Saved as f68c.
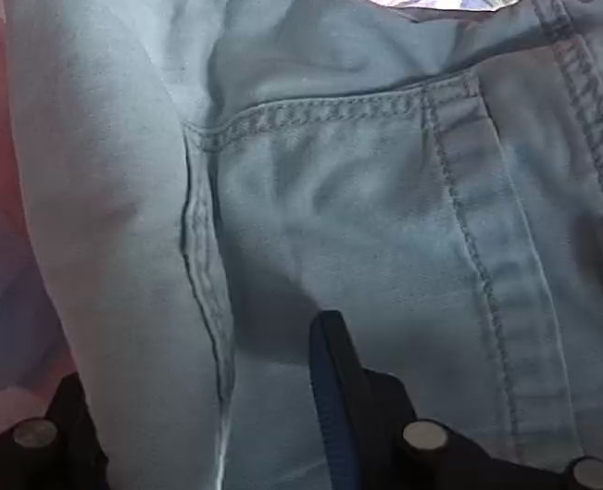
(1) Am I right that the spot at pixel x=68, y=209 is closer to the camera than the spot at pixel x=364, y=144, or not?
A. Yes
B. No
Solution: A. Yes
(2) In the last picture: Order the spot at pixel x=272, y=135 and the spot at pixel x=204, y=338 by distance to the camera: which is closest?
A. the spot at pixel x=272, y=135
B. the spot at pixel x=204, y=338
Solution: B. the spot at pixel x=204, y=338
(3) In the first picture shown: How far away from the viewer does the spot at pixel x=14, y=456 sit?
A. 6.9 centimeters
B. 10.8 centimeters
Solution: A. 6.9 centimeters
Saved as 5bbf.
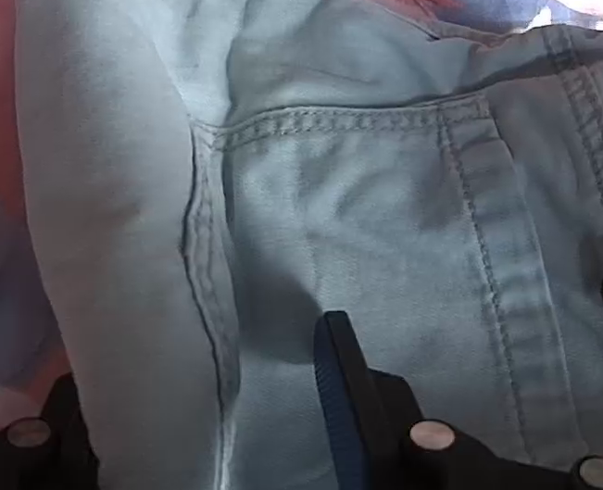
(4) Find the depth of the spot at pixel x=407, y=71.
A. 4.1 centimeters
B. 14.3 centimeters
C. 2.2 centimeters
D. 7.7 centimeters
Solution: B. 14.3 centimeters
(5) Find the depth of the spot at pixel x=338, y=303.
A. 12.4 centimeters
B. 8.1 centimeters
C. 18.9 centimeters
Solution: A. 12.4 centimeters
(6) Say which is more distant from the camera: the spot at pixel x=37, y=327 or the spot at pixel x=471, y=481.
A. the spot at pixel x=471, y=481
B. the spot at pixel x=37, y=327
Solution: B. the spot at pixel x=37, y=327
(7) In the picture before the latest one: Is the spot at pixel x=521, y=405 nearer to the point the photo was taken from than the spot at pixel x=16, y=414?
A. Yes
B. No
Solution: A. Yes
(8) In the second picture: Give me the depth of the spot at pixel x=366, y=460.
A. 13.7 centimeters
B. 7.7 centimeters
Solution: B. 7.7 centimeters
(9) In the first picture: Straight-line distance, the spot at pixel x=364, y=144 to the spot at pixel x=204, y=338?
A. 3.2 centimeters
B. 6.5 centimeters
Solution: B. 6.5 centimeters
